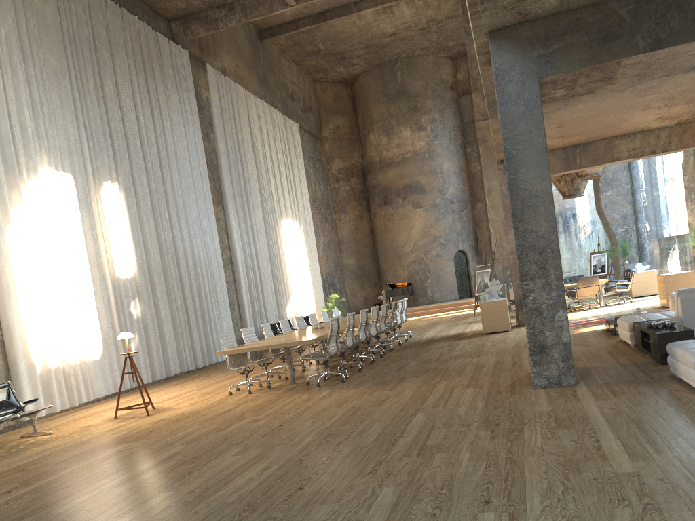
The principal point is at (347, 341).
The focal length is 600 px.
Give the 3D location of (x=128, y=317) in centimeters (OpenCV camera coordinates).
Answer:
(-466, -51, 1269)

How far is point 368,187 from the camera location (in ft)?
97.0

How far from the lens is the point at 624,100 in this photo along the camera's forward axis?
9.98 m

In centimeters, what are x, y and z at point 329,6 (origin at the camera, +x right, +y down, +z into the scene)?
(-64, -1191, 2122)

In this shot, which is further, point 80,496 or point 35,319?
point 35,319

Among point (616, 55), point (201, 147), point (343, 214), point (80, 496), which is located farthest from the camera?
point (343, 214)

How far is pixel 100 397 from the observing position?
1154 centimetres

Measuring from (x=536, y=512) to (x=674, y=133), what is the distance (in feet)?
40.3

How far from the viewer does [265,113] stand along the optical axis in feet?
70.6

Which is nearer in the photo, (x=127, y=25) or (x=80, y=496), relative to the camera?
(x=80, y=496)

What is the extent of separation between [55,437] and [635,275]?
51.2 ft

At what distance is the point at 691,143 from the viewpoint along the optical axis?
41.3 feet

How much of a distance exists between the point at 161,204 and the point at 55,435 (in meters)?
7.57

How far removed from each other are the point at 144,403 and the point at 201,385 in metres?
2.83

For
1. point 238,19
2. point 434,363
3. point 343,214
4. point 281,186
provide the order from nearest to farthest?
point 434,363, point 238,19, point 281,186, point 343,214

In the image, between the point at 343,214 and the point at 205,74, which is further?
the point at 343,214

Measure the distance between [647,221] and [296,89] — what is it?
3804 cm

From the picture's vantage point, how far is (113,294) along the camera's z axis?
12.2 meters

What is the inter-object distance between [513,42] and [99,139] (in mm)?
9356

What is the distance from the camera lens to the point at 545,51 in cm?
616

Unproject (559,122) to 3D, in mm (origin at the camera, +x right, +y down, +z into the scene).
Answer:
(3852, -3973, 10832)

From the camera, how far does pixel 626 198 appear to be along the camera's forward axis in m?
18.9

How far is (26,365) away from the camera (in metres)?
9.96
